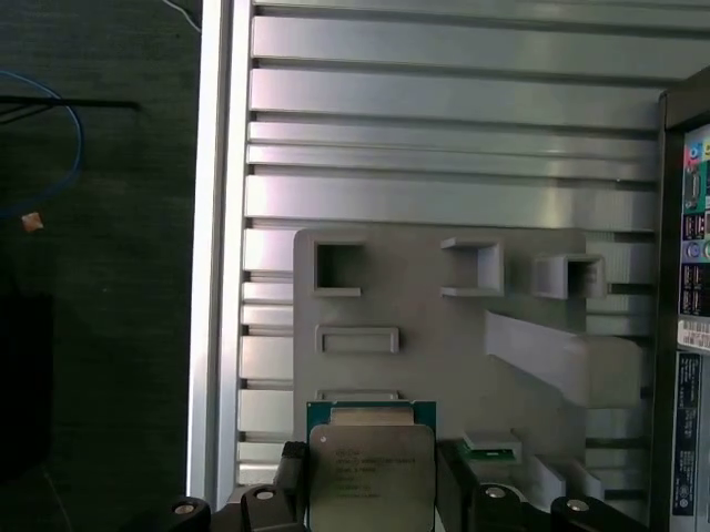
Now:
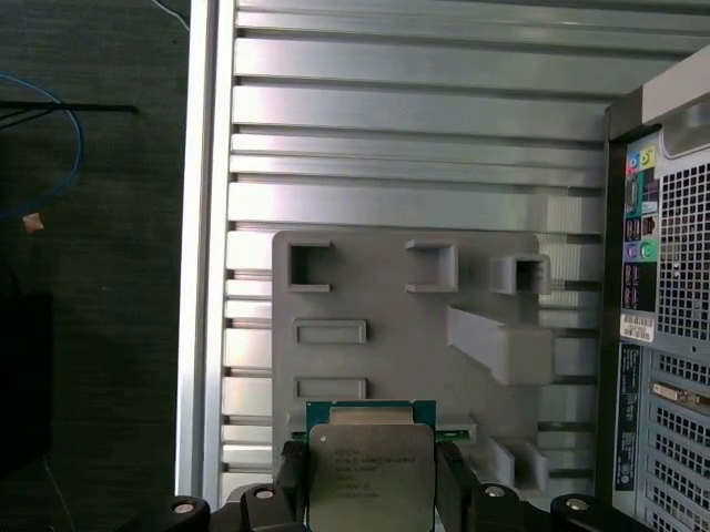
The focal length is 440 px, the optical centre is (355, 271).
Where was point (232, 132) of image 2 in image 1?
[249, 119]
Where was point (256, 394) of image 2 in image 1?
[276, 408]
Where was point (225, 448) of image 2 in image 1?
[242, 468]
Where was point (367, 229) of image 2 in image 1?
[398, 227]
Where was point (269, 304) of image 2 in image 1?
[290, 309]
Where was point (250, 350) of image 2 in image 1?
[269, 360]
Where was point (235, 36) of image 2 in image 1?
[253, 13]
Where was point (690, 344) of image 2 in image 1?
out of view
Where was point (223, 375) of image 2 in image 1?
[239, 387]
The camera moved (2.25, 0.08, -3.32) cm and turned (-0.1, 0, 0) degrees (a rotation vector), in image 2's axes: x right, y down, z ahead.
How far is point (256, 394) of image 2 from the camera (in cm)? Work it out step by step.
Same point in image 1: (276, 408)
Lens distortion: small
Corrected for the turn = (276, 408) rotated by (0.1, 0, 0) degrees = (276, 407)
Disparity in x = 276 − 256 = 20 px
Pixels from centre = 276 − 355 = -79 px
Depth = (focal length × move right − pixels from centre × move ahead) / disparity = (440 × 2.25 − (-79) × (-3.32)) / 20 = (990 − 262.28) / 20 = 727.72 / 20 = 36.4 cm
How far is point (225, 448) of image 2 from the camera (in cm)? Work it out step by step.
Same point in image 1: (242, 468)
Lens distortion: small
Corrected for the turn = (242, 468) rotated by (0.1, 0, 0) degrees = (242, 467)
Disparity in y = 467 − 448 = 19 px
Pixels from centre = 467 − 271 = 196 px
Depth = (focal length × move down − pixels from centre × move ahead) / disparity = (440 × 0.08 − 196 × (-3.32)) / 19 = (35.2 − (-650.72)) / 19 = 685.92 / 19 = 36.1 cm
